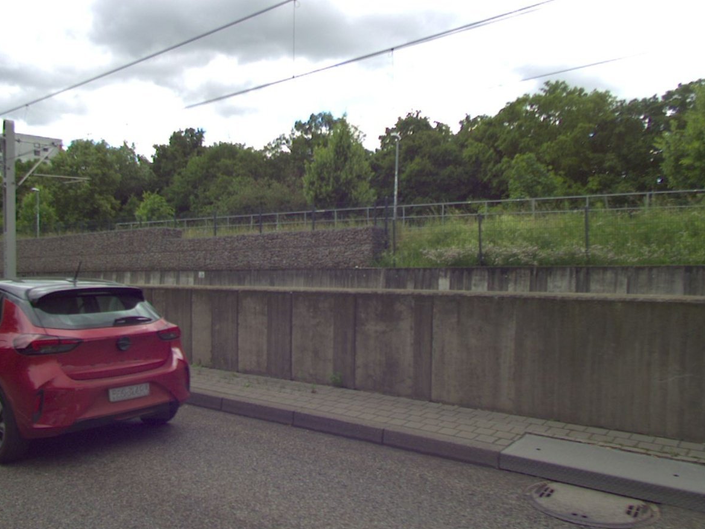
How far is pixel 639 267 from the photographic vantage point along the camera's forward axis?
1311 centimetres

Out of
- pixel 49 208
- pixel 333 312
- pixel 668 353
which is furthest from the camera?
pixel 49 208

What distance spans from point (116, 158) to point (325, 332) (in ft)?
191

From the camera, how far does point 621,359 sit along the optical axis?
4985mm

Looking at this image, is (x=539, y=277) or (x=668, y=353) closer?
(x=668, y=353)

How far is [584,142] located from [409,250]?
2823cm

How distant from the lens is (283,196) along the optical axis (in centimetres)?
4735

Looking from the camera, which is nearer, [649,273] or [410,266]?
[649,273]

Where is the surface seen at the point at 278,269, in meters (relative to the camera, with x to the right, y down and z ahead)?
(-2.37, 0.16, 18.91)

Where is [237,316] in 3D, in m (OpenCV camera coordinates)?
(-0.86, 0.38, 4.40)

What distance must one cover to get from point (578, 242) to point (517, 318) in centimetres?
990

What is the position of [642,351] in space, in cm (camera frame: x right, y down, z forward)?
(220, 65, 489)

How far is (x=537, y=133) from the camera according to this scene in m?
48.0

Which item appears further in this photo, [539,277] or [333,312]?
[539,277]

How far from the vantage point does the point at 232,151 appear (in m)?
59.1

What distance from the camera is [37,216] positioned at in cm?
4432

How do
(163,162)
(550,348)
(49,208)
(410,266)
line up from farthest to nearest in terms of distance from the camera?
1. (163,162)
2. (49,208)
3. (410,266)
4. (550,348)

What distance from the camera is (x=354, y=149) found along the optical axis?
27.7 meters

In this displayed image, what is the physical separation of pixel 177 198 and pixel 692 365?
5511 cm

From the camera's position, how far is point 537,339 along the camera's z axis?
531cm

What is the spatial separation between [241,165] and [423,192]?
52.9 feet

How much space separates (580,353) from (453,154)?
1642 inches

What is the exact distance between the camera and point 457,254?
15.7 m
